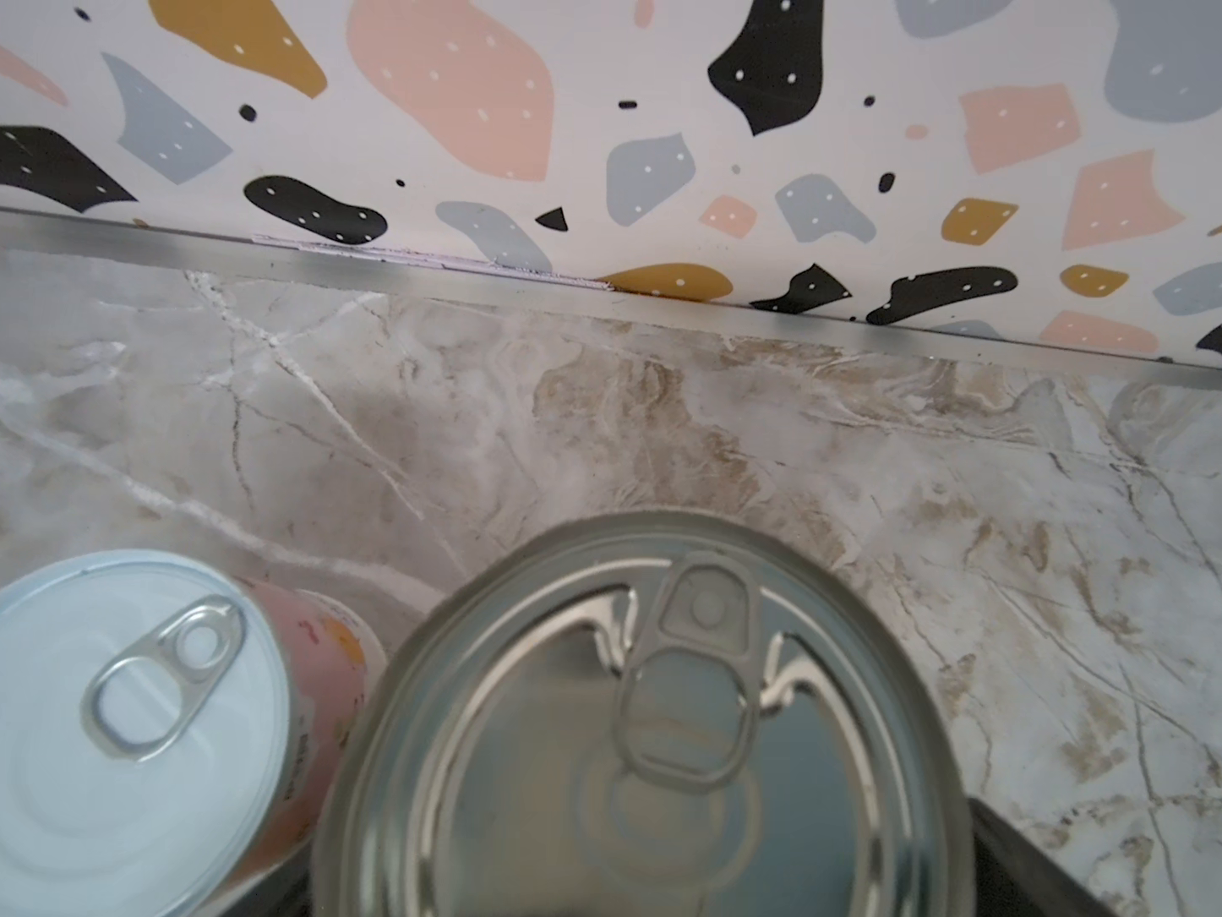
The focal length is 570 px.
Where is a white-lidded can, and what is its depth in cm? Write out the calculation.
Position in the image: (116, 730)
Edge pixels: (4, 588), (209, 895)
Apparent size = √((209 - 4)² + (895 - 588)²) = 369 px
Actual size ≈ 7.4 cm
Depth = focal length × actual size / apparent size = 570 × 7.4 / 369 = 11.4 cm
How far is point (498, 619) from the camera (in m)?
0.079
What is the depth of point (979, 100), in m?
0.164
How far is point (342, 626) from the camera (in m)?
0.160
